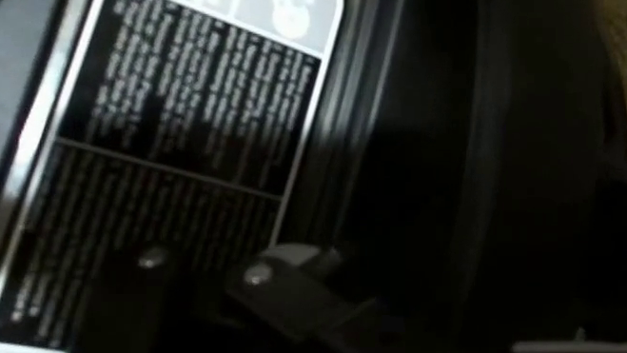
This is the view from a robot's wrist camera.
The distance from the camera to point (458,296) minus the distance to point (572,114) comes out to -2.0 centimeters.
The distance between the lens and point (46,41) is 12.0 centimeters.
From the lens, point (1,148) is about 11.8 centimeters away.
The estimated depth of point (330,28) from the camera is 13.7 centimeters.
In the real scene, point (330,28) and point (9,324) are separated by 7.5 centimeters, point to point.
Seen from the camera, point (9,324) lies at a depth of 12.0 centimeters.
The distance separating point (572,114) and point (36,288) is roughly 9.4 centimeters.
